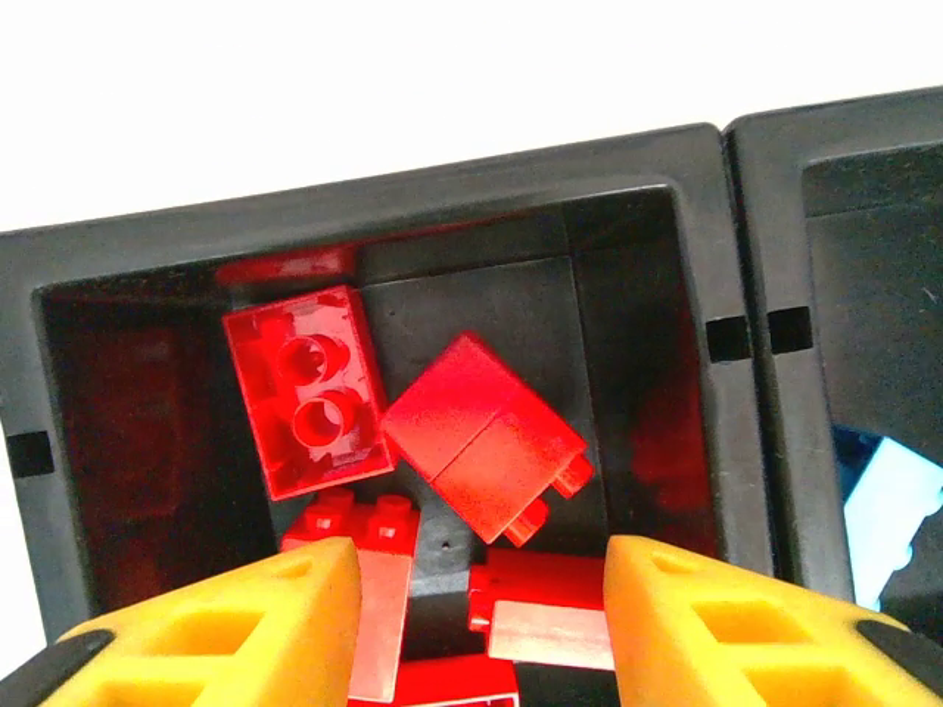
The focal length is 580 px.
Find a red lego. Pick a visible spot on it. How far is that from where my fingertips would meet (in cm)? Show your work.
Where the fingertips would meet: pixel (481, 568), depth ≈ 9.4 cm
Red lego: pixel (479, 435), depth ≈ 13.4 cm
Forward = object depth - fingertip depth = 13.4 - 9.4 = 4.0 cm
Right of the fingertips ≈ 0.0 cm
Down from the fingertips ≈ -1.6 cm
Straight-line distance = sqrt(forward^2 + right^2 + down^2) = sqrt(4.0^2 + 0.0^2 + (-1.6)^2) = 4.3 cm
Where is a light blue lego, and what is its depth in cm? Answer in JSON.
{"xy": [899, 489], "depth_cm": 13.9}
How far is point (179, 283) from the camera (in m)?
0.11
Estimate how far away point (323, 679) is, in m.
0.07
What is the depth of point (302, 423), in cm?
14.3
